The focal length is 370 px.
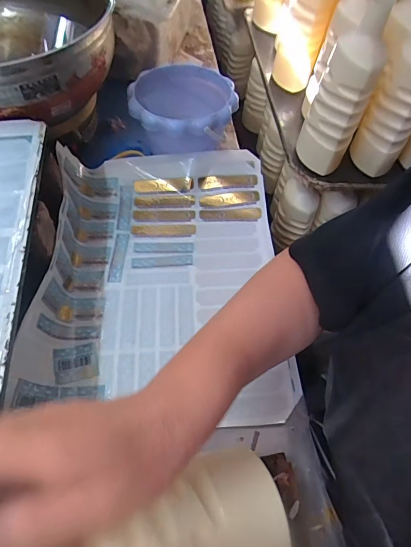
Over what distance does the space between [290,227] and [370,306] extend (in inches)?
18.21

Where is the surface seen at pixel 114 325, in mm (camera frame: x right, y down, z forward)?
(-114, 66, 468)

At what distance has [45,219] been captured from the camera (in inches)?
16.98

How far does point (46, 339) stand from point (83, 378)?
0.062m

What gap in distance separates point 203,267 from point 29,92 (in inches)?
11.49

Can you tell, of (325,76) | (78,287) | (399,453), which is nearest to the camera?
(399,453)

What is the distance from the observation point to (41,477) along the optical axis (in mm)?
170

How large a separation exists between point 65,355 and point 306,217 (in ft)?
1.593

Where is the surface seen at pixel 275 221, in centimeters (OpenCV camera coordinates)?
(14.4, -10.7, 76.4)

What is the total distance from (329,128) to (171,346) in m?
0.378

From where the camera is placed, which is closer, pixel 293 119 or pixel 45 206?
pixel 45 206

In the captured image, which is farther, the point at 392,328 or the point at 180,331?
the point at 180,331

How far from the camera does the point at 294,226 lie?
725mm

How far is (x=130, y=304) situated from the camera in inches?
19.15

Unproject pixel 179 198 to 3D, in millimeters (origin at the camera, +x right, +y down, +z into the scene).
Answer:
(-39, -116, 583)

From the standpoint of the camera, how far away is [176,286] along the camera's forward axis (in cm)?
49.8

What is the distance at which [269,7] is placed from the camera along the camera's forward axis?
2.753 feet

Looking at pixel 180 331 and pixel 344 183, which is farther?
pixel 344 183

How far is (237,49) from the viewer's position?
1068mm

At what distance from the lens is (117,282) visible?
19.80 inches

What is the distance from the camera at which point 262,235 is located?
548mm

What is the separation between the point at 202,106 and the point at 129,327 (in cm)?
36.0

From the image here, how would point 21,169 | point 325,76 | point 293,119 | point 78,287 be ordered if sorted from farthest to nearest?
1. point 293,119
2. point 325,76
3. point 78,287
4. point 21,169
